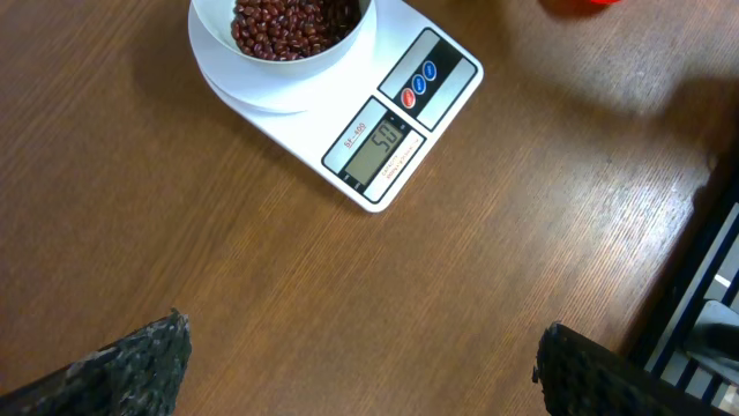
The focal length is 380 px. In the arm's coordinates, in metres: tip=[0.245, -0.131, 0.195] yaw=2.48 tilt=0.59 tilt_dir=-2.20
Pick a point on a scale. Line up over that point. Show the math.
Scale: at (393, 127)
Going straight down, the gripper lands at: (373, 285)
Gap right in the picture ≈ 0.014 m
Gap up in the picture ≈ 0.124 m
Picture right, in the arm's axes = (cos(yaw), sin(yaw)) = (cos(2.48), sin(2.48)) = (-0.789, 0.614)
Picture up, in the arm's axes = (-sin(yaw), cos(yaw)) = (-0.614, -0.789)
Move = gap right · picture right + gap up · picture up = 0.014 · (-0.789, 0.614) + 0.124 · (-0.614, -0.789) = (-0.087, -0.089) m
Target = tip + move = (0.245, -0.131) + (-0.087, -0.089) = (0.158, -0.220) m
Distance to move = √((-0.087)² + (-0.089)²) = 0.124 m
Lined up before the move (within 0.02 m)? 0.124 ≥ 0.02, so no
